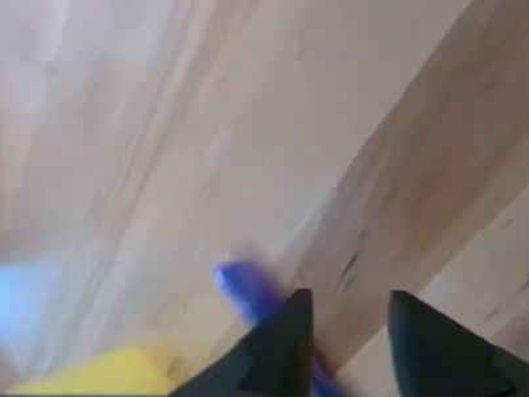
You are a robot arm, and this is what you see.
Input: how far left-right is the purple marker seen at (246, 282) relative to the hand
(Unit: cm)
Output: Approximately 3.8 centimeters to the left.
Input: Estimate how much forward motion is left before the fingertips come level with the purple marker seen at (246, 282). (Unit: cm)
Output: It's 5.0 centimeters.
